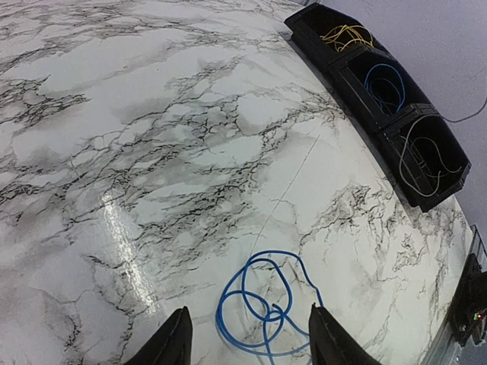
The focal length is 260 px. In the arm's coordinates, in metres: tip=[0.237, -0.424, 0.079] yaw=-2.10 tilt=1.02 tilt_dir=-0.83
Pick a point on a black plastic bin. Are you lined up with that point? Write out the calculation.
Black plastic bin: at (393, 137)
Where the gripper would land, going straight down: (204, 320)
Offset right in the image ≈ 0.219 m
Offset up in the image ≈ 0.201 m
Image right, in the arm's axes = (cos(yaw), sin(yaw)) = (cos(-2.10), sin(-2.10)) = (-0.505, -0.863)
Image up, in the arm's axes = (-sin(yaw), cos(yaw)) = (0.863, -0.505)
Move = offset right × image right + offset up × image up = 0.219 × (-0.505, -0.863) + 0.201 × (0.863, -0.505) = (0.063, -0.291) m
New position = tip + move = (0.237, -0.424) + (0.063, -0.291) = (0.300, -0.715) m
Distance to move = √(0.063² + (-0.291)²) = 0.298 m
Lined up (within 0.02 m)? 0.298 ≥ 0.02, so no
